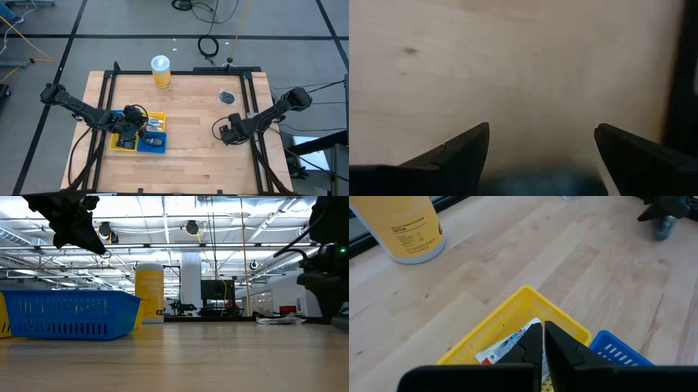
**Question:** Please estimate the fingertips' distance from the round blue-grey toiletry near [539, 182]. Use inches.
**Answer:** 1.9

